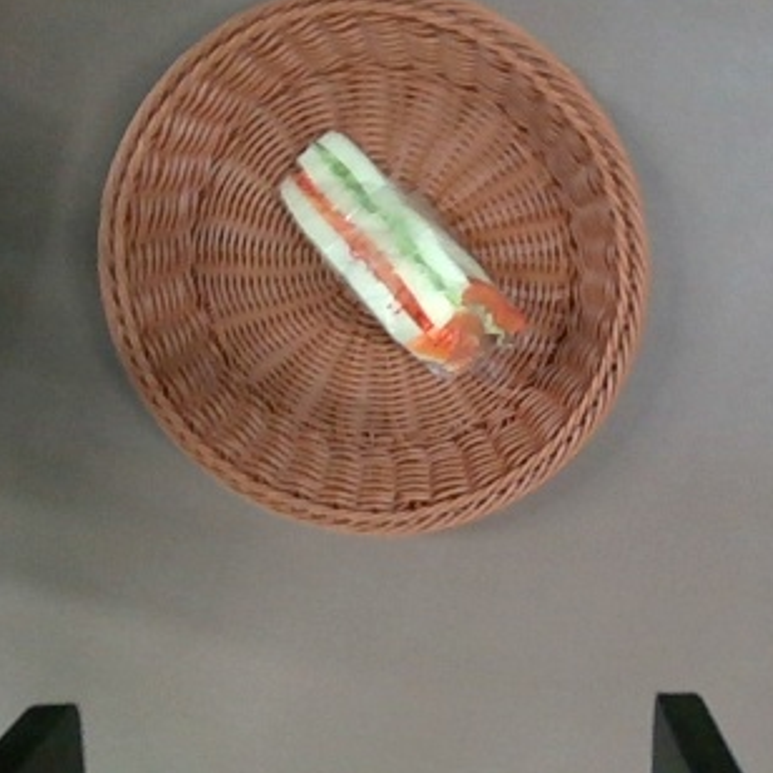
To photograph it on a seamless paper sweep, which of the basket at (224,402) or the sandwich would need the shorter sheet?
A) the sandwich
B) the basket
A
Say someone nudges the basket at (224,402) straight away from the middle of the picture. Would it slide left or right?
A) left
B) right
A
